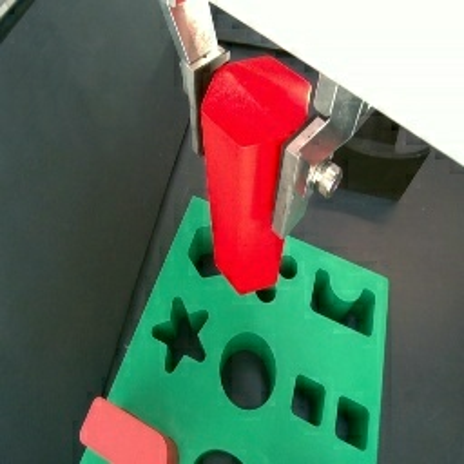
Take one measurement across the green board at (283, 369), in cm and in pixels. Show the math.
True span ~ 22.8 cm
Edges: (145, 312), (379, 410)
Span in the image = sqrt((379 - 145)**2 + (410 - 312)**2) = 254 px
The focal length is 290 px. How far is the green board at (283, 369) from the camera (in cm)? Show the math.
Distance from the camera = focal length * true span / span in the image = 290 * 22.8 / 254 = 26.0 cm
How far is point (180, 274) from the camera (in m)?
0.30
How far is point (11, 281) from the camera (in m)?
0.25
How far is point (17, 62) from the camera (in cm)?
28.3
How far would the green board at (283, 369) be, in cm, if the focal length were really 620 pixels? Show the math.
Distance from the camera = focal length * true span / span in the image = 620 * 22.8 / 254 = 55.7 cm
